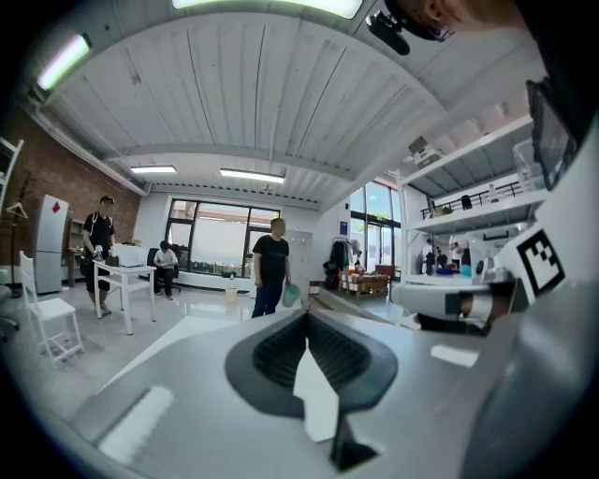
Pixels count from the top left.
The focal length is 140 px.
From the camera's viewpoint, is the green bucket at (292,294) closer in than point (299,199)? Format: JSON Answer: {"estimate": true}
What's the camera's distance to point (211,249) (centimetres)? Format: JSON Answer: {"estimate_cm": 363}
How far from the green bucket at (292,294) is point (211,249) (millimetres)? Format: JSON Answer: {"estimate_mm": 3112}
